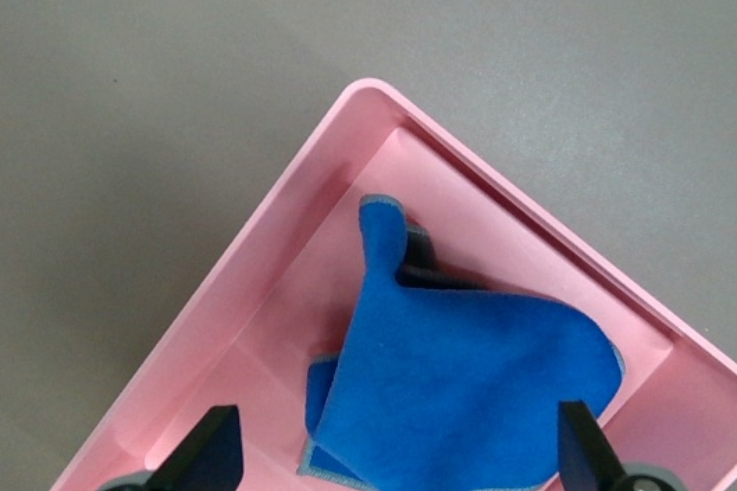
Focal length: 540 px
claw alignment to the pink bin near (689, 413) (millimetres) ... right 146, down 61
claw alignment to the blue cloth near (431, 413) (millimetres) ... right 9, down 71
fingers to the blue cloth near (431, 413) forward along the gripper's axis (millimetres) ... 137
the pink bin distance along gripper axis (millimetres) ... 114
